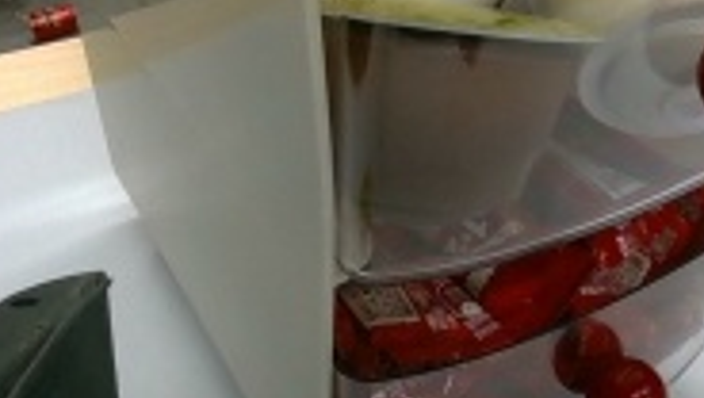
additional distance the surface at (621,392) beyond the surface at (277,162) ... 3.9 cm
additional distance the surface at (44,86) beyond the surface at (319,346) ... 24.3 cm
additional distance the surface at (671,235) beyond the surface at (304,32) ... 8.0 cm
